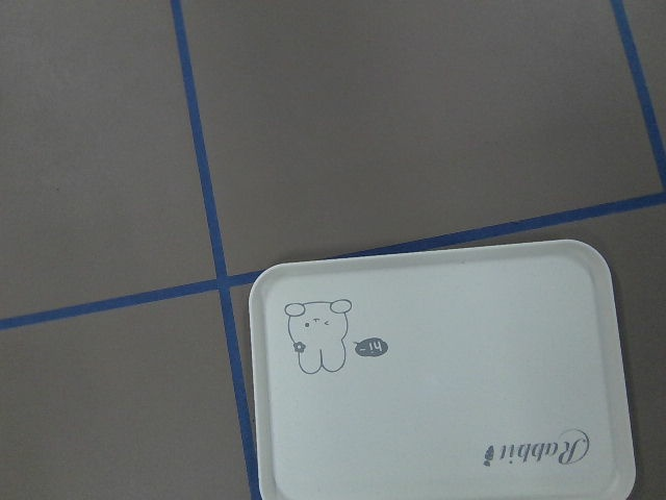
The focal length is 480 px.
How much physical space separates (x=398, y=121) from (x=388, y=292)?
15.6 centimetres

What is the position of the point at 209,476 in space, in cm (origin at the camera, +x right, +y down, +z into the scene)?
(-10.9, 19.8, 42.7)

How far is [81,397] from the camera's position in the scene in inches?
17.50

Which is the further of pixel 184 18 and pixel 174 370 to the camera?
pixel 184 18

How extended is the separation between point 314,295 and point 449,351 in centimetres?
12.7

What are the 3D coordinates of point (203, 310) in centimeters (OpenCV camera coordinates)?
(-11.9, 5.3, 44.2)

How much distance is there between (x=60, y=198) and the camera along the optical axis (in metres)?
0.46

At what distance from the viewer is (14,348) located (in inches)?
17.89

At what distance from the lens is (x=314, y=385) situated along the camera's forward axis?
1.394 ft

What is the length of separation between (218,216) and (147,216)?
0.07 metres

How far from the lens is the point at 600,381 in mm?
405

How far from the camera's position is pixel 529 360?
1.352ft

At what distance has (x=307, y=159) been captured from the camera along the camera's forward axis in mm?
447

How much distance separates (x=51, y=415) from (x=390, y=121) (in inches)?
16.30

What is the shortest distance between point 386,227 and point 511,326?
137mm

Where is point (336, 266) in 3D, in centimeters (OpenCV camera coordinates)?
(0.3, 1.2, 42.9)

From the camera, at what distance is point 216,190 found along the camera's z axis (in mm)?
452

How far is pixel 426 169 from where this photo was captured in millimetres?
437

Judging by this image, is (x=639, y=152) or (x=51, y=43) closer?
(x=639, y=152)

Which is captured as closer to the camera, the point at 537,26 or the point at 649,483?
the point at 649,483

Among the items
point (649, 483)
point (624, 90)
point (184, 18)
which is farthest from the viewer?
point (184, 18)

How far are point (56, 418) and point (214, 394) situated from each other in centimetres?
15.2

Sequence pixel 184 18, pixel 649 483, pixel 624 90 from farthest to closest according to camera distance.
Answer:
pixel 184 18 > pixel 624 90 > pixel 649 483
